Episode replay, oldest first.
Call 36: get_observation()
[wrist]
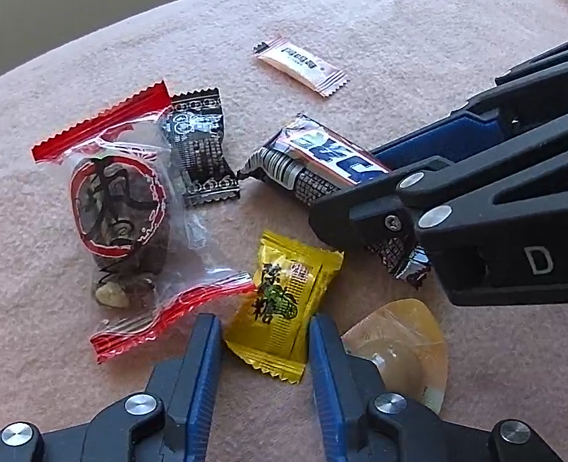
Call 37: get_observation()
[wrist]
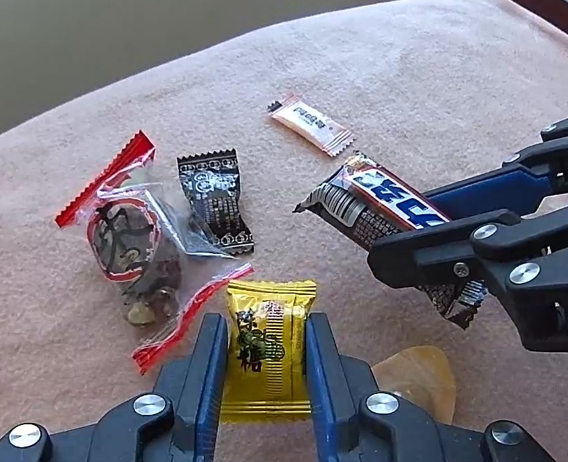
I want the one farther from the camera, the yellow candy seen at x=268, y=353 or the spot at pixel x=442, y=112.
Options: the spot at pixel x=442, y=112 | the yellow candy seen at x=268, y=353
the spot at pixel x=442, y=112
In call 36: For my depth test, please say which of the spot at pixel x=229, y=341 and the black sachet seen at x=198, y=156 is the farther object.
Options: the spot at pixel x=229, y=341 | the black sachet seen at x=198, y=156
the black sachet seen at x=198, y=156
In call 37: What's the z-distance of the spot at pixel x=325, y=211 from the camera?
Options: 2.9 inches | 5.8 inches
5.8 inches
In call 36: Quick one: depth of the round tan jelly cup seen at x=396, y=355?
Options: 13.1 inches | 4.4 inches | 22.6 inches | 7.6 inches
4.4 inches
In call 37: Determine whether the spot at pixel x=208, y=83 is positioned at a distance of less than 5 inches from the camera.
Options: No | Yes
No
